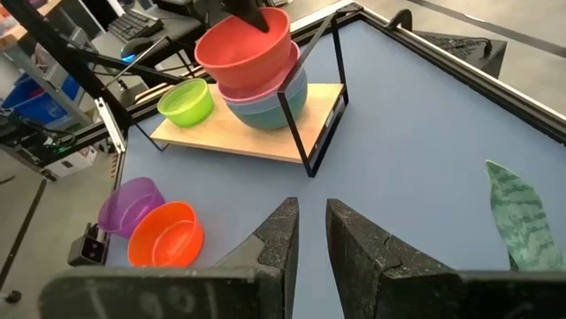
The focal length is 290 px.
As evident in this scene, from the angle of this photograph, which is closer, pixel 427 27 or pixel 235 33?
pixel 235 33

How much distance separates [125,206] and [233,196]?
0.241 m

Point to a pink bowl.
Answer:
(271, 87)

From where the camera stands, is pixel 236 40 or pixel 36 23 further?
pixel 36 23

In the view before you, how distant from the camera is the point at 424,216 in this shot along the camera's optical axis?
37.8cm

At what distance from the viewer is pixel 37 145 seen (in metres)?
0.774

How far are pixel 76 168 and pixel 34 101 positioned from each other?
61.2cm

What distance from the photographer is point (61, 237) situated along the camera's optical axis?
6.464 feet

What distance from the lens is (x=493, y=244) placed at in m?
0.331

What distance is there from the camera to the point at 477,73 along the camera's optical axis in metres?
0.488

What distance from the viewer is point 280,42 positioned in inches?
14.77

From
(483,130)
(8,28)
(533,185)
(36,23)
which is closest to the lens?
(533,185)

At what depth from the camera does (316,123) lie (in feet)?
1.613

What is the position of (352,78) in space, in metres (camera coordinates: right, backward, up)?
(0.144, -0.620, 0.181)

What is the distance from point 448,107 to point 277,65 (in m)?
0.305

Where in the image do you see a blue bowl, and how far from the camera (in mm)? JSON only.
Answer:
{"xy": [265, 114], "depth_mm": 447}

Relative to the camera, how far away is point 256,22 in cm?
46.0

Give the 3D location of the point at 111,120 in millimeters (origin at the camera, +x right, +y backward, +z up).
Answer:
(-454, -733, 106)

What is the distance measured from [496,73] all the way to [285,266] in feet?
4.216
